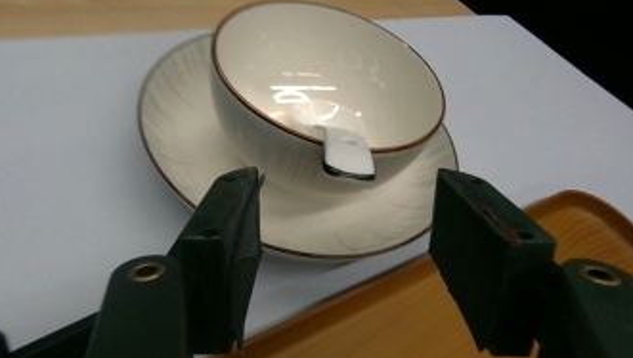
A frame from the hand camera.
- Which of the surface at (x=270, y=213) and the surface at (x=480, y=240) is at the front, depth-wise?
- the surface at (x=480, y=240)
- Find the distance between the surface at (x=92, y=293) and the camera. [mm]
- 180 millimeters
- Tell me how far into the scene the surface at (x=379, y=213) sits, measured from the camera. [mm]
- 238 millimeters
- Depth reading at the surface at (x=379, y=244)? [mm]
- 212 millimeters
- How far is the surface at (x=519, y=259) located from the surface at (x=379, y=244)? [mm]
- 141 millimeters
